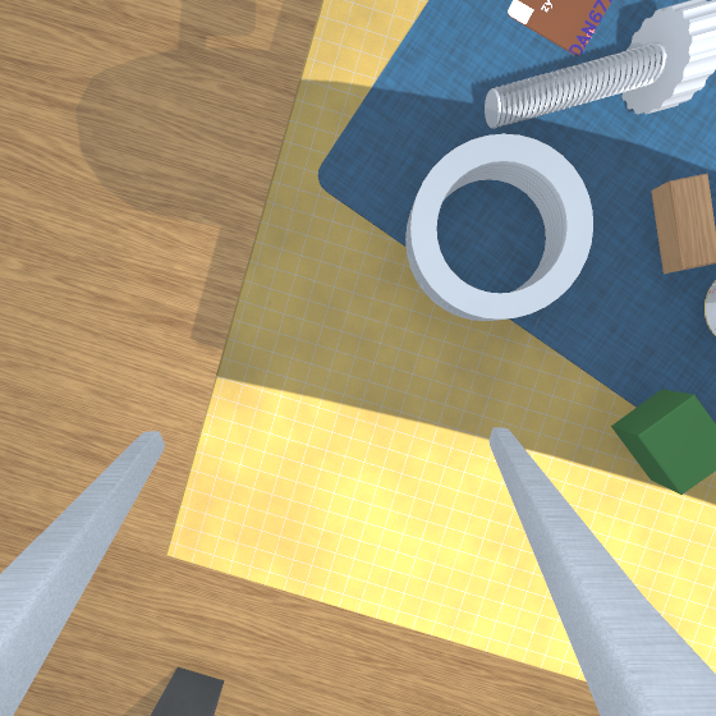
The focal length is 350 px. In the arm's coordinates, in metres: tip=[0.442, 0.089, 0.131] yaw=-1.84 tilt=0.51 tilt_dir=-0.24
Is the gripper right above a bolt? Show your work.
Bolt: pixel (647, 68)
Spot straight below the gripper: (345, 385)
Error right in the image ≈ 0.170 m
Error up in the image ≈ 0.179 m
Image right, in the arm's axes = (cos(yaw), sin(yaw)) = (cos(-1.84), sin(-1.84)) = (-0.266, -0.964)
Image up, in the arm's axes = (-sin(yaw), cos(yaw)) = (0.964, -0.266)
Move = error right × image right + error up × image up = 0.170 × (-0.266, -0.964) + 0.179 × (0.964, -0.266) = (0.127, -0.211) m
Goal = tip + move = (0.442, 0.089) + (0.127, -0.211) = (0.569, -0.122) m
Distance to move = √(0.127² + (-0.211)²) = 0.246 m
Lined up (within 0.02 m)? 0.246 ≥ 0.02, so no
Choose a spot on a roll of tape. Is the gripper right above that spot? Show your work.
Roll of tape: pixel (541, 187)
Spot straight below the gripper: (345, 385)
Error right in the image ≈ 0.121 m
Error up in the image ≈ 0.123 m
Image right, in the arm's axes = (cos(yaw), sin(yaw)) = (cos(-1.84), sin(-1.84)) = (-0.266, -0.964)
Image up, in the arm's axes = (-sin(yaw), cos(yaw)) = (0.964, -0.266)
Move = error right × image right + error up × image up = 0.121 × (-0.266, -0.964) + 0.123 × (0.964, -0.266) = (0.086, -0.149) m
Goal = tip + move = (0.442, 0.089) + (0.086, -0.149) = (0.528, -0.060) m
Distance to move = √(0.086² + (-0.149)²) = 0.172 m
Lined up (within 0.02 m)? 0.172 ≥ 0.02, so no
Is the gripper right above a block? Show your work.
Block: pixel (671, 439)
Spot straight below the gripper: (345, 385)
Error right in the image ≈ 0.197 m
Error up in the image ≈ -0.030 m
Image right, in the arm's axes = (cos(yaw), sin(yaw)) = (cos(-1.84), sin(-1.84)) = (-0.266, -0.964)
Image up, in the arm's axes = (-sin(yaw), cos(yaw)) = (0.964, -0.266)
Move = error right × image right + error up × image up = 0.197 × (-0.266, -0.964) + (-0.030) × (0.964, -0.266) = (-0.081, -0.182) m
Goal = tip + move = (0.442, 0.089) + (-0.081, -0.182) = (0.361, -0.093) m
Distance to move = √((-0.081)² + (-0.182)²) = 0.199 m
Lined up (within 0.02 m)? 0.199 ≥ 0.02, so no
